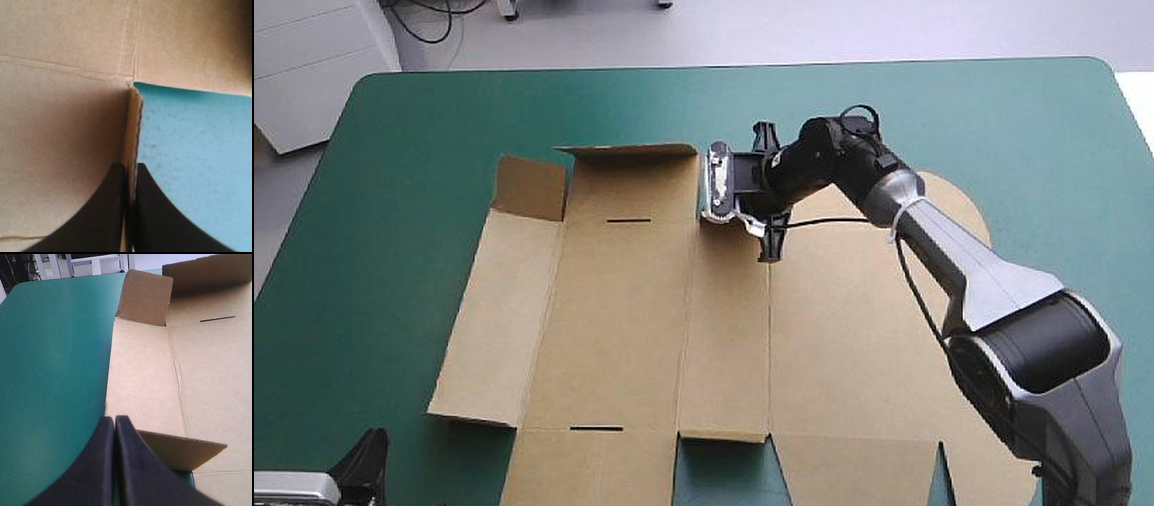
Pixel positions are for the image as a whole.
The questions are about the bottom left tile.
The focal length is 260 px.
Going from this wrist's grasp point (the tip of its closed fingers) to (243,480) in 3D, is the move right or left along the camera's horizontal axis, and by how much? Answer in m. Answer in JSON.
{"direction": "right", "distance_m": 0.124}

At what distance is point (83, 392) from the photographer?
383 mm

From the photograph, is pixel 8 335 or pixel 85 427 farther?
pixel 8 335

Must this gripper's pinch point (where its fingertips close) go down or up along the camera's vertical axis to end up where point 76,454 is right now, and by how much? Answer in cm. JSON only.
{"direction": "down", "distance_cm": 6.3}

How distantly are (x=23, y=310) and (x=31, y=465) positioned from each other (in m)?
0.41

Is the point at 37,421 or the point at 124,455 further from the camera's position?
the point at 37,421

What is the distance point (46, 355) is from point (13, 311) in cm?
21.7

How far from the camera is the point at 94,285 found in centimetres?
66.0

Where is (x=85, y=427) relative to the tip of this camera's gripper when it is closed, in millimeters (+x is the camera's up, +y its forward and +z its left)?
(-36, 217, 48)

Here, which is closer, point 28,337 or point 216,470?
point 216,470

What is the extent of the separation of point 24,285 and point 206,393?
22.97 inches

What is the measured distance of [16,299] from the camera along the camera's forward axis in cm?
63.3

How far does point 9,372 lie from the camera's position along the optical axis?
0.43 m

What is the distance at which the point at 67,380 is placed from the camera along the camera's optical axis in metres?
0.40

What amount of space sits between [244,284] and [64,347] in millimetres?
352

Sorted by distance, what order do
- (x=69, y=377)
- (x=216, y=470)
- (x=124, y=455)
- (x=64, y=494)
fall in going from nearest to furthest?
(x=64, y=494), (x=124, y=455), (x=216, y=470), (x=69, y=377)

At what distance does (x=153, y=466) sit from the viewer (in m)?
0.08

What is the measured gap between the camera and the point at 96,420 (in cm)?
34.5

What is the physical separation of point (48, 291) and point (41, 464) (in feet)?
1.60

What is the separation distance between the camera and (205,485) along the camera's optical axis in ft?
0.91

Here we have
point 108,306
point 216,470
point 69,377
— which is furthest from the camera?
point 108,306

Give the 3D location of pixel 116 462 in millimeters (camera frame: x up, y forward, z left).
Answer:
(-32, 102, 4)

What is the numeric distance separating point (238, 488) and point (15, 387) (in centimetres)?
32.5

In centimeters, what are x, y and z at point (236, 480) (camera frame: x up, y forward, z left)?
(-10.3, 28.0, -11.2)

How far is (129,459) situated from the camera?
0.270 ft

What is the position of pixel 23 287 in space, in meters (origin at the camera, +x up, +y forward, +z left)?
(0.252, 0.685, 0.280)

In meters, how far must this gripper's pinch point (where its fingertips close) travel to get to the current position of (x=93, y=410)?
0.24
